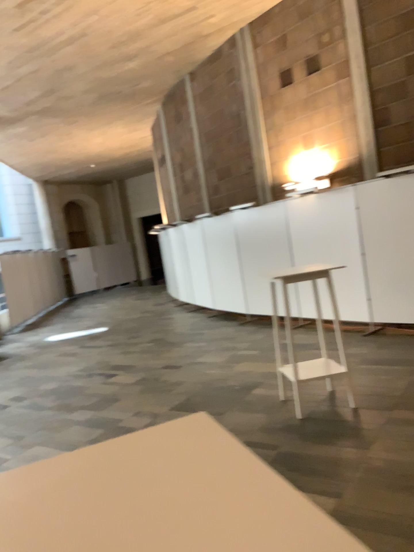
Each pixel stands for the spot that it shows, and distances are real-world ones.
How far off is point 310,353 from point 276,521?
4426 mm

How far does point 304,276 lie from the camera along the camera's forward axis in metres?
3.85

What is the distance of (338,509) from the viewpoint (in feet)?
8.20

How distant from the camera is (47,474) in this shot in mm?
874

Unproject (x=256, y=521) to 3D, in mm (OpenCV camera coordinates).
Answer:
(70, 347, 638)

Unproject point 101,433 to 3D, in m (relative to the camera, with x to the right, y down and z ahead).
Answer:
(-0.92, 1.44, 4.08)

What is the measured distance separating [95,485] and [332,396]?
358 centimetres

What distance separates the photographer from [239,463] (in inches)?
31.3

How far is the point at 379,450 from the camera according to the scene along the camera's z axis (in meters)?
3.06

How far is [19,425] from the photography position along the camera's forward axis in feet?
15.0

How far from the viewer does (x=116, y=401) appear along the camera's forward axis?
478 cm

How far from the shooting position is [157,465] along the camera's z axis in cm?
84

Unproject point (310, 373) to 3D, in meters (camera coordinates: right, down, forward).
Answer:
(1.00, 0.98, 4.41)

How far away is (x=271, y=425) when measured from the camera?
3.67m
